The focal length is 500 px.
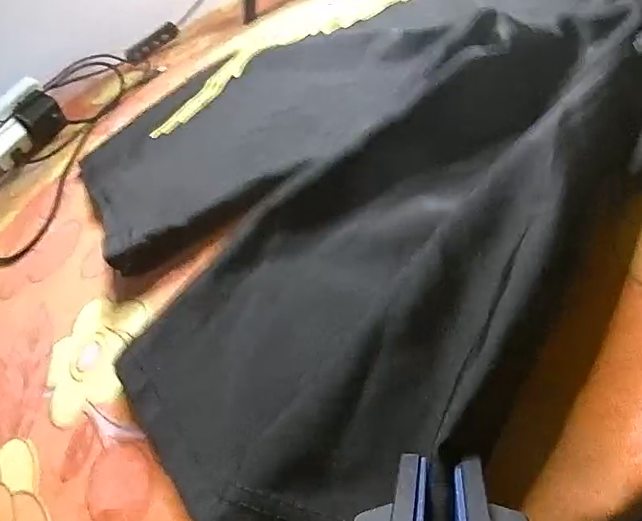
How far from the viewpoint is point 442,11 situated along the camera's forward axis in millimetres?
325

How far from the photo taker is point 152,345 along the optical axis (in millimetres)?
186

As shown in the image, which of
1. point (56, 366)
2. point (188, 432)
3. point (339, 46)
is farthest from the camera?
point (339, 46)

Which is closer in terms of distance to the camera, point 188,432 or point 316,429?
point 316,429

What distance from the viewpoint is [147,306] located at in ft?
0.711

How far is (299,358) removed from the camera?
0.522 feet

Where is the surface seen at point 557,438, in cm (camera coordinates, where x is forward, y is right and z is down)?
(11.4, 6.1, 4.6)

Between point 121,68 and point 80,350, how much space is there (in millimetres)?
464

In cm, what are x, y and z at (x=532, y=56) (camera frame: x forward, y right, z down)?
(21.0, 9.3, -10.0)

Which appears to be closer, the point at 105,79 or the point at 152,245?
the point at 152,245

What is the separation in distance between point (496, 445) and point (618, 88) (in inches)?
6.35

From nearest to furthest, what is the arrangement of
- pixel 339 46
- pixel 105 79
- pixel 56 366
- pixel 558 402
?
pixel 558 402 → pixel 56 366 → pixel 339 46 → pixel 105 79

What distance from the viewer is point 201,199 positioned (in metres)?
0.239

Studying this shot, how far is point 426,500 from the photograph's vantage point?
9.5 cm

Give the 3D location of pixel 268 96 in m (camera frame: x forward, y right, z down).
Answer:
(0.306, -0.036, -0.103)

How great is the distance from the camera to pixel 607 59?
0.638ft

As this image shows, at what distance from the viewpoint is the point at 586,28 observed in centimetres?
22.1

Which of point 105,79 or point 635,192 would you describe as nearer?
point 635,192

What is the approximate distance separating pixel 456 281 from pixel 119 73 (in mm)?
548

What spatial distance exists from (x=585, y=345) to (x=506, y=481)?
4.7 centimetres

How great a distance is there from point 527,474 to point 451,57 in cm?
19.7

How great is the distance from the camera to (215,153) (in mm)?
276

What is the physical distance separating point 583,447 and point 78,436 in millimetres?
188
